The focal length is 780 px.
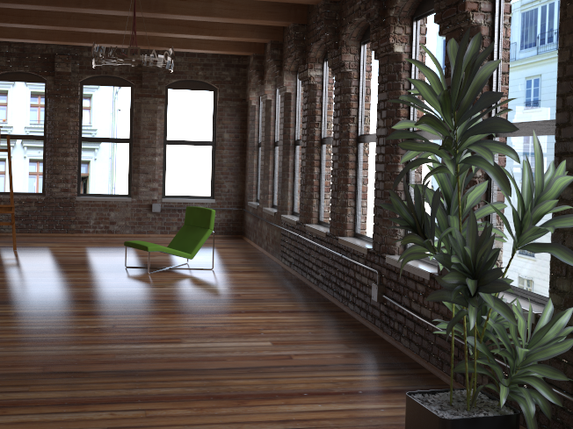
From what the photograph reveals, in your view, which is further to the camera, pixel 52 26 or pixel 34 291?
pixel 52 26

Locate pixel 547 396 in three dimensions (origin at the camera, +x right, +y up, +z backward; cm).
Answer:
(119, -84, -361)

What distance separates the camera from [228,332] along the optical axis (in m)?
6.58

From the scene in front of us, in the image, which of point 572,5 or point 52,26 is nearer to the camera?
point 572,5

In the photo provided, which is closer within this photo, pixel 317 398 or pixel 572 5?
pixel 572 5

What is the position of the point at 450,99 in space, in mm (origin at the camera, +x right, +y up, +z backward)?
(729, 512, -3437)

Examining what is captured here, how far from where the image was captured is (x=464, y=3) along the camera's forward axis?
16.4 ft

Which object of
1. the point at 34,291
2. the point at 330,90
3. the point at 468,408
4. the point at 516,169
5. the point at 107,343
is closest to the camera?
the point at 468,408

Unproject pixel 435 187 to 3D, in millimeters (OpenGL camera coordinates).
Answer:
(1148, 211, -5989)

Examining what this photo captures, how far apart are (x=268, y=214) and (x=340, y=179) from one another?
3944mm

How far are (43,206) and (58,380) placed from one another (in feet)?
29.4

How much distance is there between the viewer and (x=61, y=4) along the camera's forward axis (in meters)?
8.76

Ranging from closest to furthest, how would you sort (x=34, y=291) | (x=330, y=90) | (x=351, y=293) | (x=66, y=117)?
(x=351, y=293), (x=34, y=291), (x=330, y=90), (x=66, y=117)

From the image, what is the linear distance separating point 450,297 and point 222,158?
35.3 ft

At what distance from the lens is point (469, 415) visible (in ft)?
12.3

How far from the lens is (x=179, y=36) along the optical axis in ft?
35.0

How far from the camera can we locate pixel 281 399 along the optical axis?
4834 mm

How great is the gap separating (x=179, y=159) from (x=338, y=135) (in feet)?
21.5

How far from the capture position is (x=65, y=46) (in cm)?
1336

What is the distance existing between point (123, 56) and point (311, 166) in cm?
300

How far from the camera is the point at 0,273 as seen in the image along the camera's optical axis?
935 cm

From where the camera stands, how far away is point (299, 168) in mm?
10597

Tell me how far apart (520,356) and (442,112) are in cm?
122
